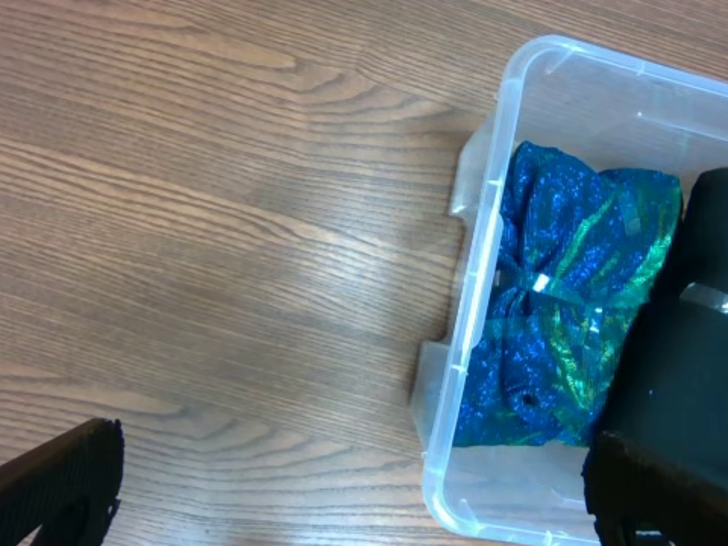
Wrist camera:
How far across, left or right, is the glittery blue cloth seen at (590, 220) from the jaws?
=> It's 15cm right.
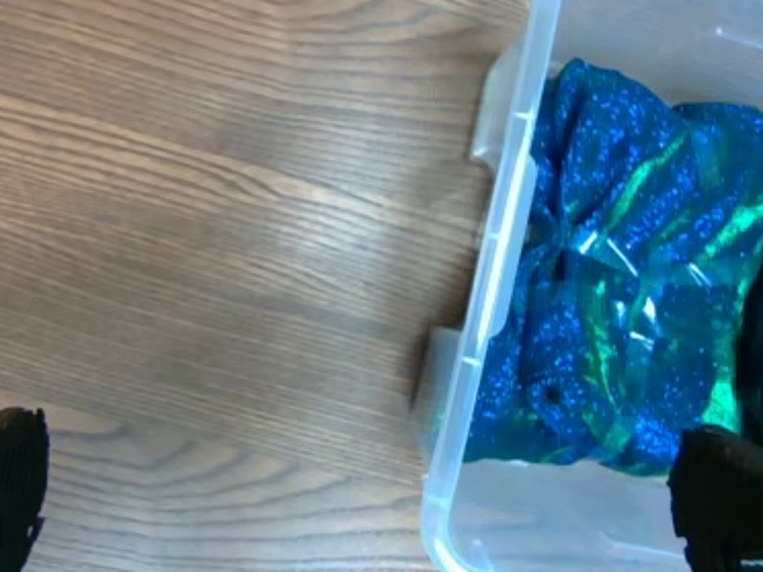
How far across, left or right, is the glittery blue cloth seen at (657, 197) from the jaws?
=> It's 15cm right.
